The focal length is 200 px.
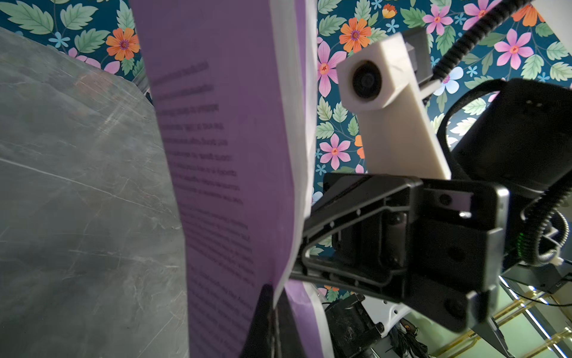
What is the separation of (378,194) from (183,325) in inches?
11.22

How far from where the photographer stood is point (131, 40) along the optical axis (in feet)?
1.680

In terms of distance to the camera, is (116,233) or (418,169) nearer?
(418,169)

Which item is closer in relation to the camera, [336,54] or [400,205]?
[400,205]

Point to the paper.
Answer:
(216, 154)

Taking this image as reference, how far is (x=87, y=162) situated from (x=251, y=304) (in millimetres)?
340

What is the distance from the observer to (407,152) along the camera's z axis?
4.54 inches

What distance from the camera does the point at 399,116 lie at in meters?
0.112

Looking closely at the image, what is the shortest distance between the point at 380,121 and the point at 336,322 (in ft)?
1.050

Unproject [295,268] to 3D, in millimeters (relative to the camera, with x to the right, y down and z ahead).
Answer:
(9, 39, 94)

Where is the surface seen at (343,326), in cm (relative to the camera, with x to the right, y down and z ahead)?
(10.6, 21.7, 31.5)

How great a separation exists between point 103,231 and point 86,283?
0.214 feet

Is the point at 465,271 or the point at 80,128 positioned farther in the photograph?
the point at 80,128

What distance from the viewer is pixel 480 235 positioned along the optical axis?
0.087 m

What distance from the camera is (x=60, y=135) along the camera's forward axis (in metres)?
0.285

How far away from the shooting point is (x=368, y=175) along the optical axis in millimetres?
111

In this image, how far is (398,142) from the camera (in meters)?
0.117

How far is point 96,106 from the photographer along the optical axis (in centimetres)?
38.8
